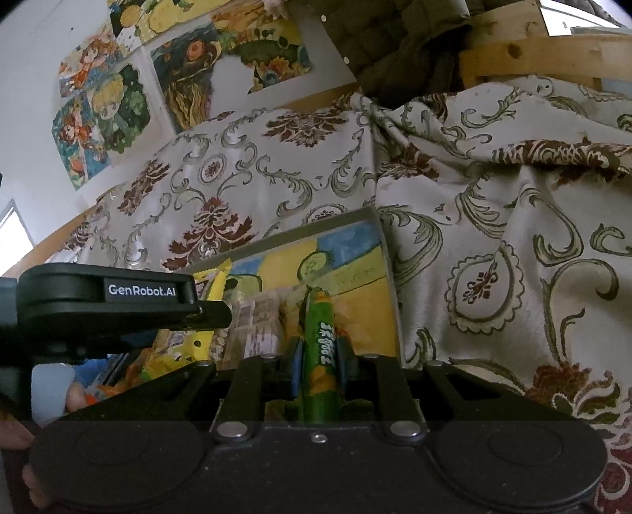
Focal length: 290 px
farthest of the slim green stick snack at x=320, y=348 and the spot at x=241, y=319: spot at x=241, y=319
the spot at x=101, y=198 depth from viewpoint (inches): 33.5
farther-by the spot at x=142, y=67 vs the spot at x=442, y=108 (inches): 14.7
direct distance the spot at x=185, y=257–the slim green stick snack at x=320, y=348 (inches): 15.2
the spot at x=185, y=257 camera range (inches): 17.2
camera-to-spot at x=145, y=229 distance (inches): 18.7
